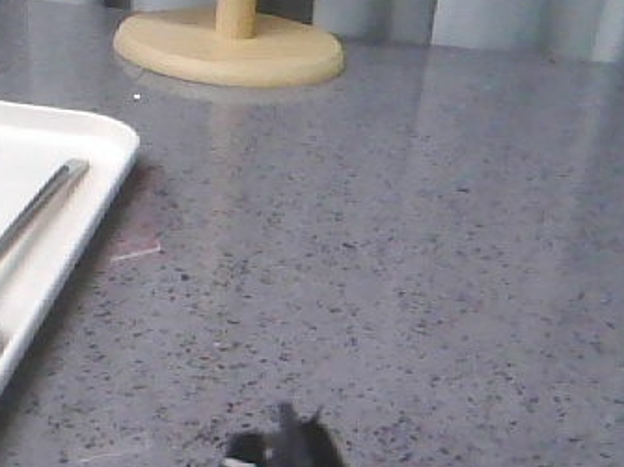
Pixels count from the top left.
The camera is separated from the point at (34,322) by 10 inches.
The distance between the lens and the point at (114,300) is 12 inches.
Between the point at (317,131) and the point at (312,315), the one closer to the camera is the point at (312,315).
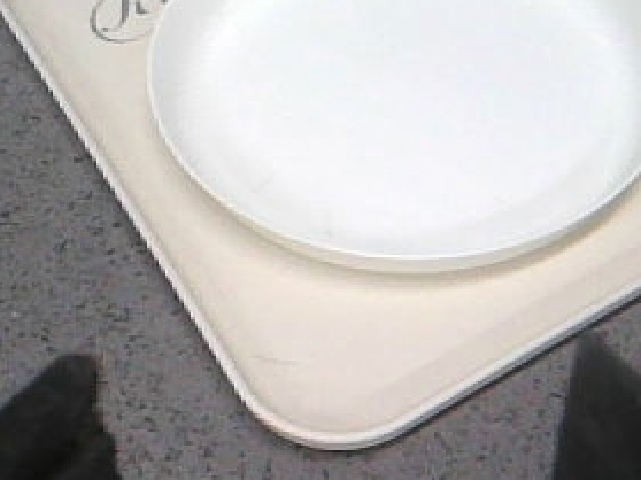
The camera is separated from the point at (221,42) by 16 inches.
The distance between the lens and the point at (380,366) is 13 inches.
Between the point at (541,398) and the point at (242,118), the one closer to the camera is the point at (541,398).
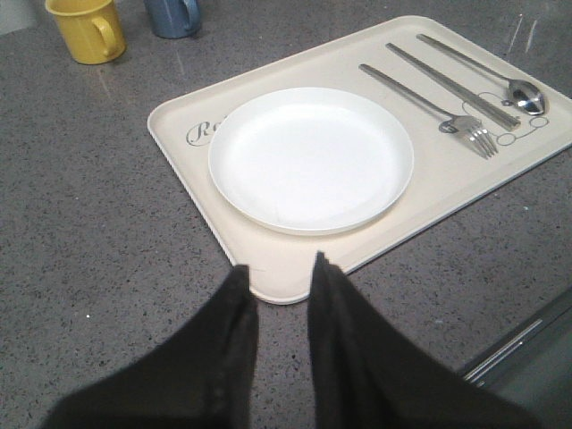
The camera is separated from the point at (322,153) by 16 inches.
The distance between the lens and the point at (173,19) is 21 inches.
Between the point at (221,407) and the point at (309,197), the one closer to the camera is the point at (221,407).
